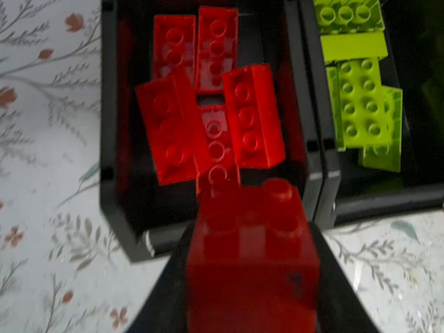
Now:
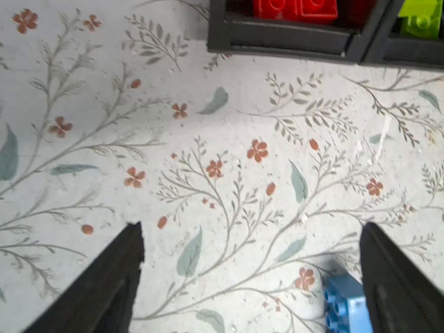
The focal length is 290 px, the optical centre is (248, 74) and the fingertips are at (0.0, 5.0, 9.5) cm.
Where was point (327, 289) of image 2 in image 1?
out of view
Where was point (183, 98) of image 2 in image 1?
[122, 301]
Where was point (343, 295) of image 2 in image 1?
out of view
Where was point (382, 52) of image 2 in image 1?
[332, 220]
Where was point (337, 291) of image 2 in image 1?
out of view
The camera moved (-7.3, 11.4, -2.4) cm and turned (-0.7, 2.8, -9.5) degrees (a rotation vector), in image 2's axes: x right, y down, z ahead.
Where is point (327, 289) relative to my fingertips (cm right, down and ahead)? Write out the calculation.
Match in image 1: out of view, so can't triangulate
Depth by eye: about 21.3 cm
Right of the camera: about 5.8 cm
Down from the camera: about 14.8 cm
Offset = (right, down, depth) - fingertips = (5.8, 14.8, 21.3) - (0.0, 5.0, 9.5) = (5.8, 9.8, 11.8) cm
Would the fingertips close on that exact spot? no
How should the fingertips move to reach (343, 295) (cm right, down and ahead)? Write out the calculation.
Match in image 1: out of view, so can't triangulate
Depth by eye: about 19.6 cm
Right of the camera: about 6.4 cm
Down from the camera: about 14.0 cm
Offset = (right, down, depth) - fingertips = (6.4, 14.0, 19.6) - (0.0, 5.0, 9.5) = (6.4, 9.0, 10.1) cm
Would the fingertips close on that exact spot? no
